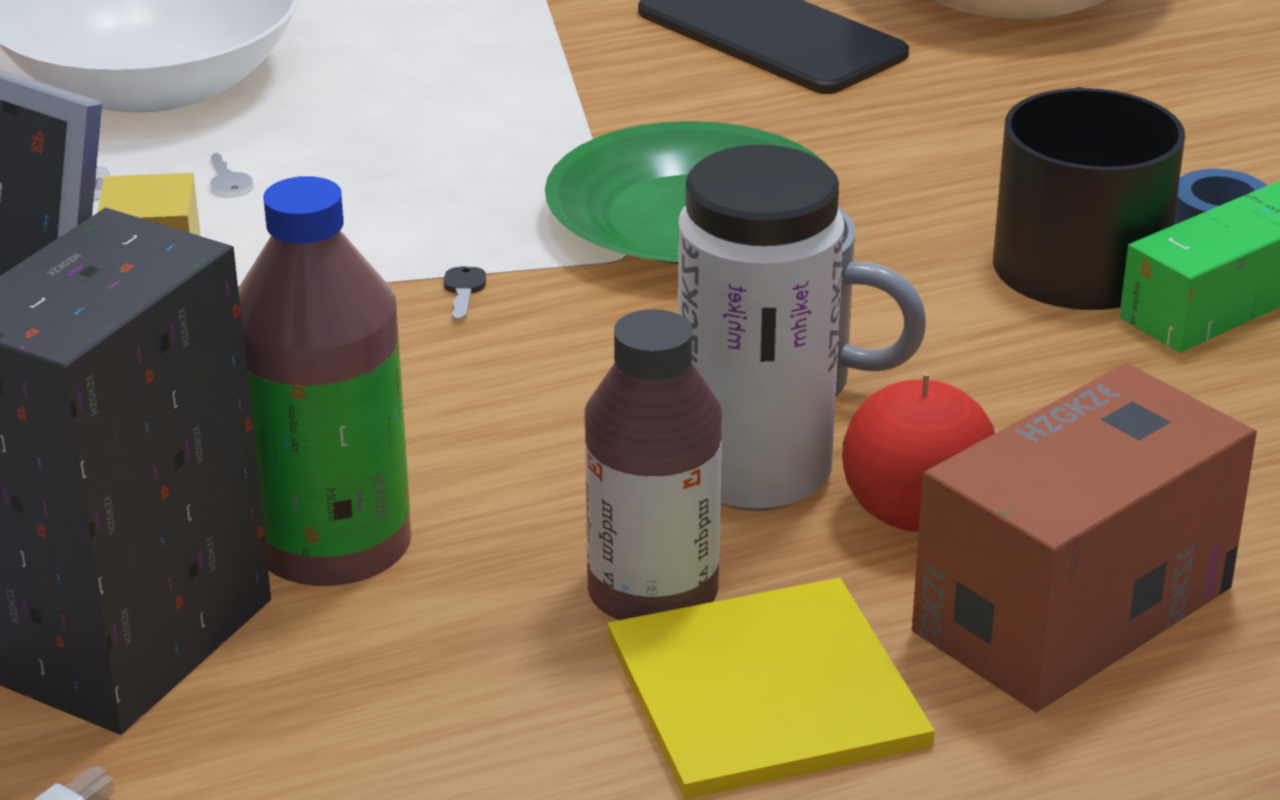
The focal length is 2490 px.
Which is farther away in this picture, the bottle @ [652, 473] or the bowl @ [142, 45]?
a: the bowl b: the bottle
Answer:
a
Can you estimate how far the spot at [636, 210] is from the jar @ [765, 315]?
a: 11.1 in b: 5.8 in
Answer:
a
The jar @ [765, 315] is less than 16 in from camera, true?
a: Yes b: No
Answer:
b
In terms of depth, which comes first from the camera: the spot at [280, 735] or the key @ [229, 180]?
a: the key @ [229, 180] b: the spot at [280, 735]
Answer:
b
Which one is farther, camera-wise: the spot at [651, 384] or the spot at [994, 139]?
a: the spot at [651, 384] b: the spot at [994, 139]
Answer:
b
